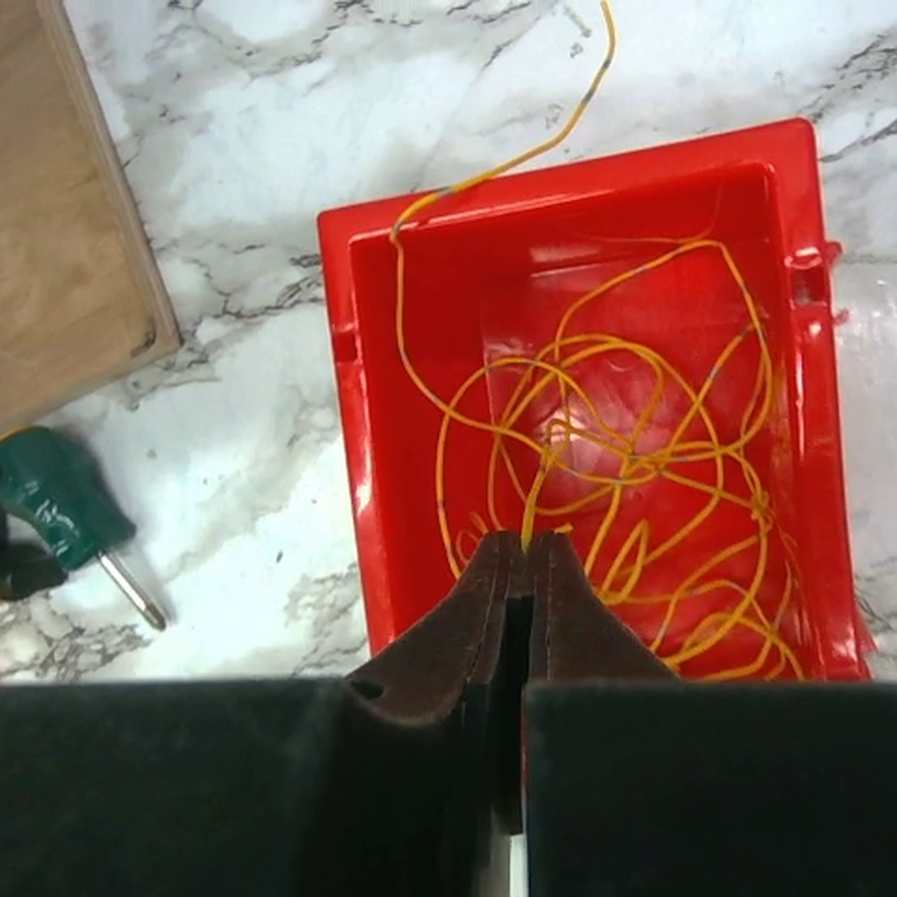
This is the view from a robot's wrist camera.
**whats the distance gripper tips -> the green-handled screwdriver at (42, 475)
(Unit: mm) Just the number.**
239

